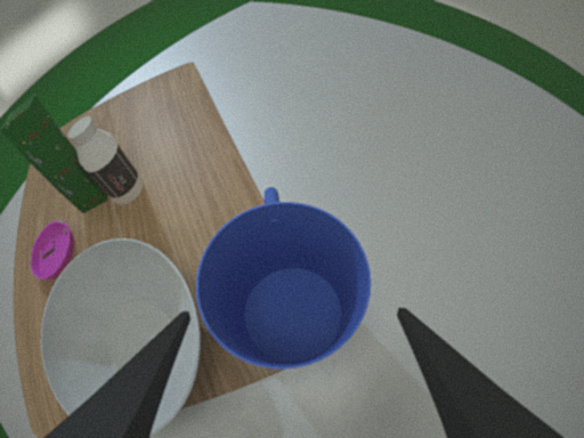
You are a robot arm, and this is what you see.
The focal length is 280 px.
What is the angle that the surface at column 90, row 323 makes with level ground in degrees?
approximately 44 degrees
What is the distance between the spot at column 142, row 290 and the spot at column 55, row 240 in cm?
approximately 18 centimetres
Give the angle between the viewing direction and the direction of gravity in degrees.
approximately 29 degrees
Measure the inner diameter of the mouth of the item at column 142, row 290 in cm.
approximately 16 centimetres
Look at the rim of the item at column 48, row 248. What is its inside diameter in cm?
approximately 8 centimetres
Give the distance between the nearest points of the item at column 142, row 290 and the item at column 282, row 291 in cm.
approximately 2 centimetres
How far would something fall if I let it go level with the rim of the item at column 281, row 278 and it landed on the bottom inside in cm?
approximately 10 centimetres
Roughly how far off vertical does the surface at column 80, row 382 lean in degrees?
approximately 39 degrees
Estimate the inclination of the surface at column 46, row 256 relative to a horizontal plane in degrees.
approximately 1 degree
